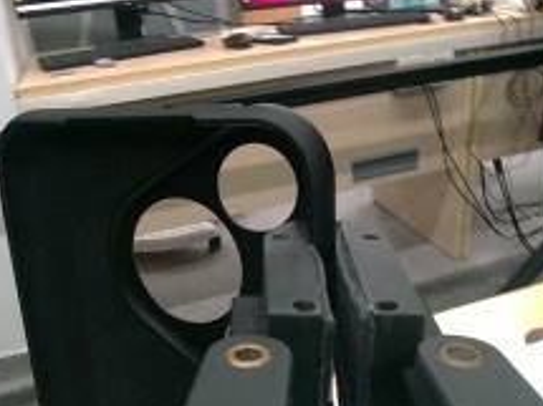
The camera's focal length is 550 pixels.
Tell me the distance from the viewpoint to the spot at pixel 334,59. Approximately 1.41 meters
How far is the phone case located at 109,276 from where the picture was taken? Approximately 0.15 meters
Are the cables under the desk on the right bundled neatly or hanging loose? Hanging loose
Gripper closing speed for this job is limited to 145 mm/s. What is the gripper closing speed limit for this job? The gripper closing speed is limited to 145 mm/s.
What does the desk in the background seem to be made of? Light wood or wood laminate
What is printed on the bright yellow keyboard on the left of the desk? The keyboard is black, not yellow.
